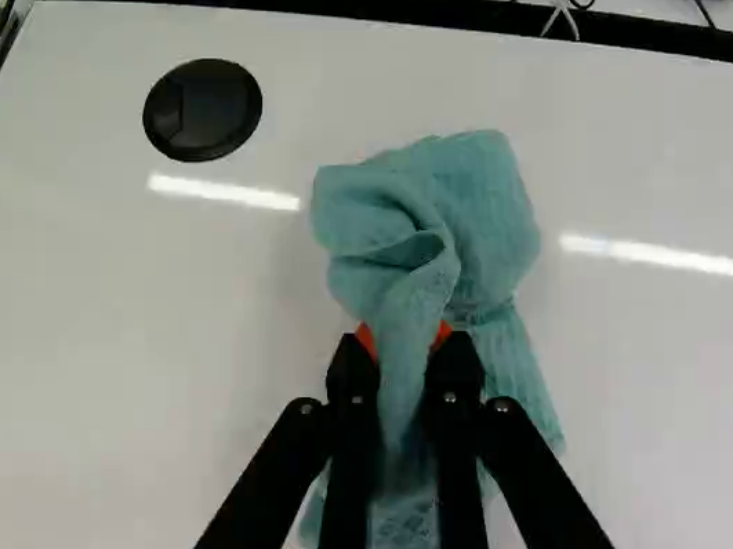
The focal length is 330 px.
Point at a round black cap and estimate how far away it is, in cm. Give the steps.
Location: (203, 111)
Endpoints: (142, 110), (261, 110)
Apparent span = 261 − 142 = 119 px
Real span ≈ 8.9 cm
Depth = focal length × real span ÷ apparent span = 330 × 8.9 ÷ 119 = 24.7 cm
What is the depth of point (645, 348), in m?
0.209
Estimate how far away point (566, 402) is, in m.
0.201
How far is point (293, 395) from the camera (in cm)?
20.0
